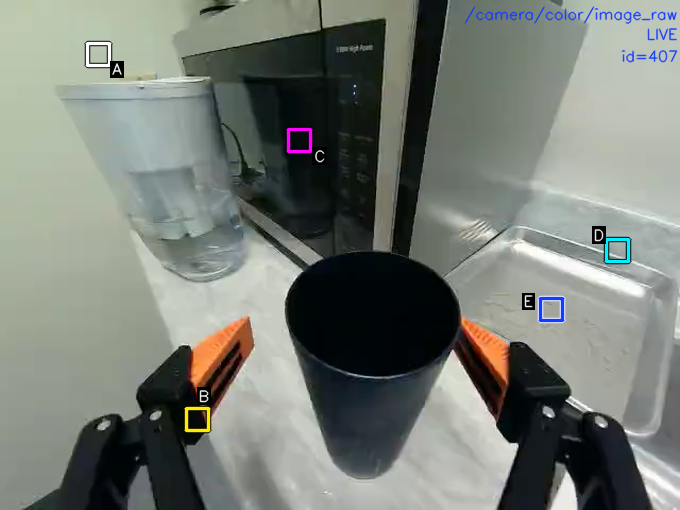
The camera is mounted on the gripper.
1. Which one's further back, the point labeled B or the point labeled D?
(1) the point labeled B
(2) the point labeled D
(2) the point labeled D
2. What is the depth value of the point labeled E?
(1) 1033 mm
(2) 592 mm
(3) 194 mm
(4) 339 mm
(4) 339 mm
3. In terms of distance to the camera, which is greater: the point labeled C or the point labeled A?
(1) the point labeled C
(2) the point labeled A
(2) the point labeled A
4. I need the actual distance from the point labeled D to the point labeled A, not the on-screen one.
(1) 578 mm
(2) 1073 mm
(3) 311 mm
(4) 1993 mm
(2) 1073 mm
